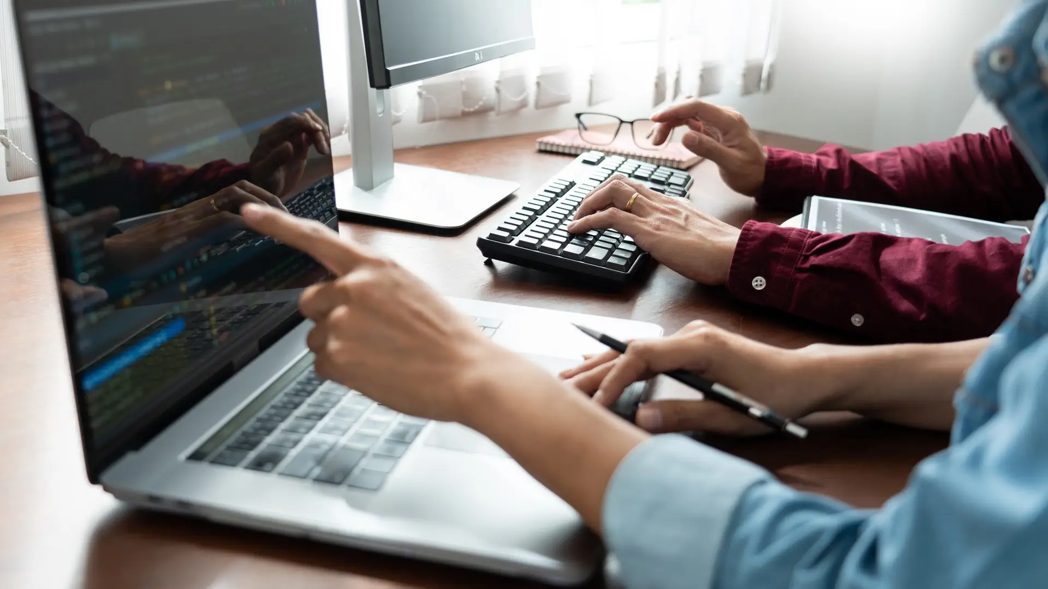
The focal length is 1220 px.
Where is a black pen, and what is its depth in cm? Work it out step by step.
Location: (714, 392)
Opposite edges: (576, 325), (806, 436)
Size in the image = √((806 − 576)² + (436 − 325)²) = 255 px
True size ≈ 14.9 cm
Depth = focal length × true size / size in the image = 1220 × 14.9 / 255 = 71.3 cm
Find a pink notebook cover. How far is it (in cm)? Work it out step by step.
Location: (619, 148)
Opposite edges: (537, 140), (701, 158)
Size in the image = √((701 − 537)² + (158 − 140)²) = 165 px
True size ≈ 17.9 cm
Depth = focal length × true size / size in the image = 1220 × 17.9 / 165 = 132.4 cm
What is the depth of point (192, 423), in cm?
69.0
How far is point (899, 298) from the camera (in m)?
0.863
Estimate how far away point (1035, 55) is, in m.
0.583
